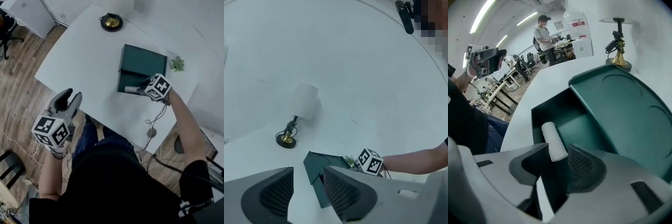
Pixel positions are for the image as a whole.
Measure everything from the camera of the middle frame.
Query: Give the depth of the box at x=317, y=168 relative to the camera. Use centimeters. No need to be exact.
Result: 33 cm.
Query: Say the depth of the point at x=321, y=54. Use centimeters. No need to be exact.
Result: 56 cm.
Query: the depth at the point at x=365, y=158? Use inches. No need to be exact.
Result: 13 in.
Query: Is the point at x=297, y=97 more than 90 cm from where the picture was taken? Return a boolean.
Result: False
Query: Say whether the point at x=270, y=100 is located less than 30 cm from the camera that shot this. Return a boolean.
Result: False
